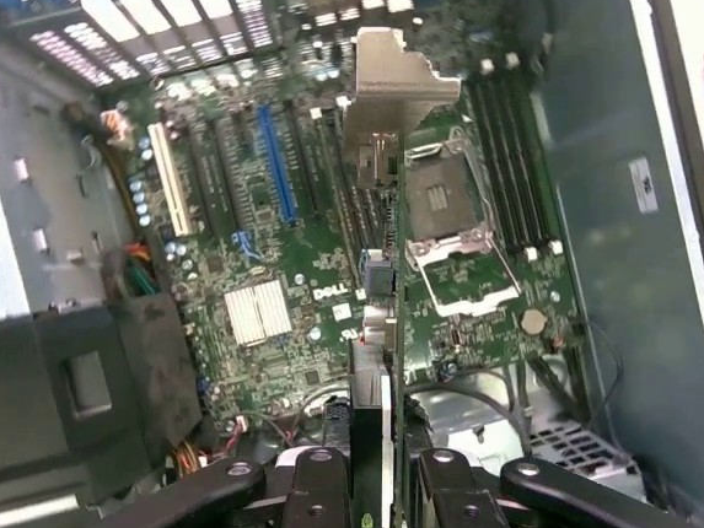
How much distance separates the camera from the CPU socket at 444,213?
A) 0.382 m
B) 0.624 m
A
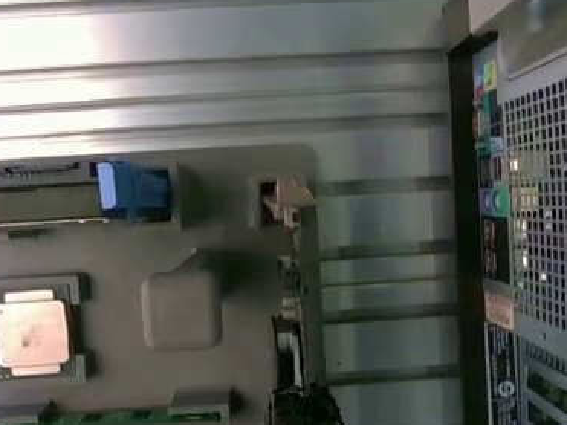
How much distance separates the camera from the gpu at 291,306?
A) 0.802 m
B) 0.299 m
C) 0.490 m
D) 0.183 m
B
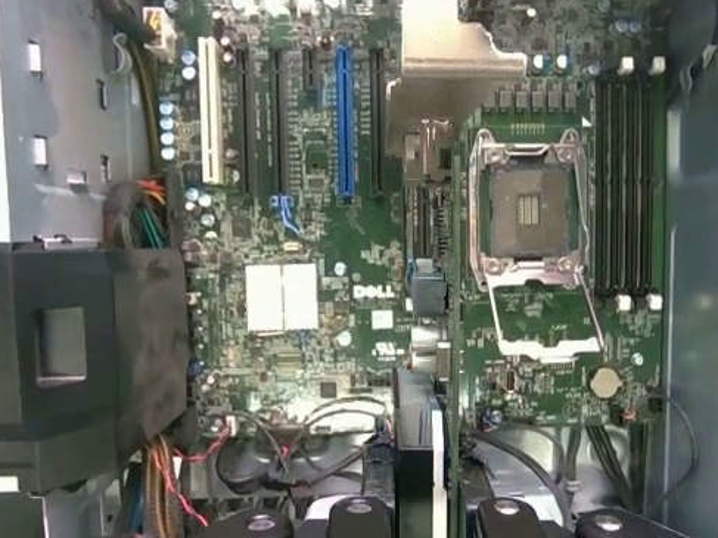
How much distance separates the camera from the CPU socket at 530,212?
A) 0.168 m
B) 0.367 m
B
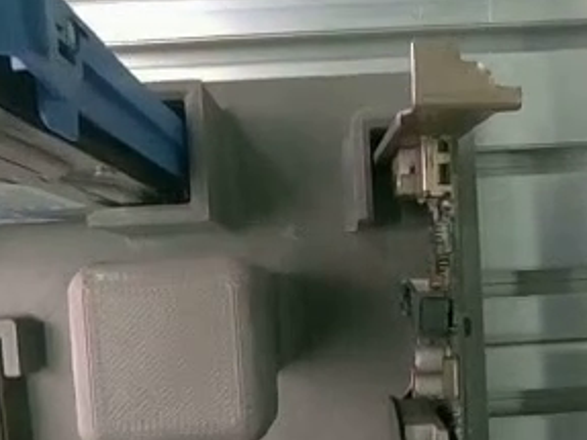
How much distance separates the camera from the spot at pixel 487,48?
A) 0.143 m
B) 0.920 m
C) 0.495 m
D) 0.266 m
D
